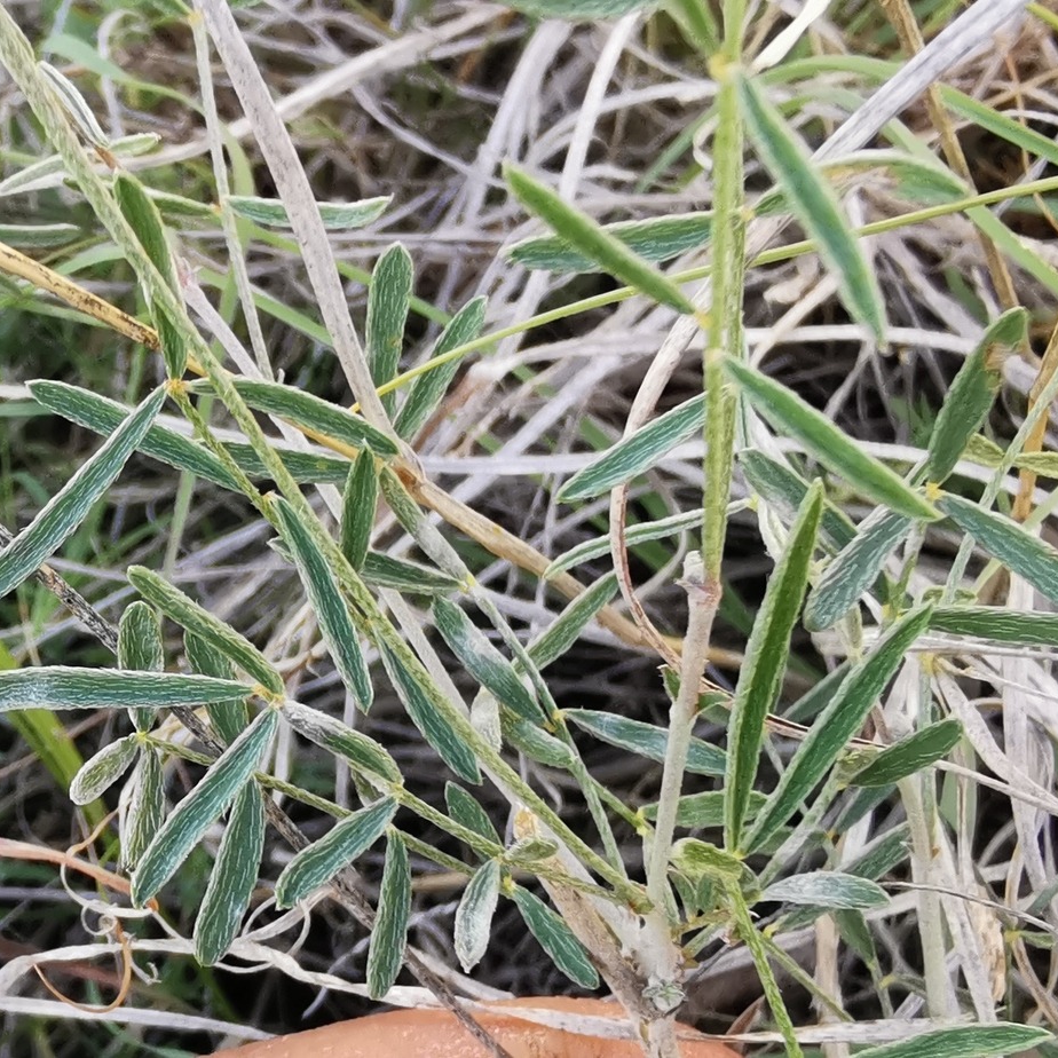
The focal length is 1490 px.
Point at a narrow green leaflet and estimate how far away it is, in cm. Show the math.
Pixel: (767, 662)
Opposite edges: (727, 845), (818, 481)
Span in the image = √((818 - 727)² + (845 - 481)²) = 375 px
Actual span ≈ 4.0 cm
Depth = focal length · actual span / span in the image = 1490 · 4.0 / 375 = 15.9 cm
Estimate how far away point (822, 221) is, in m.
0.12
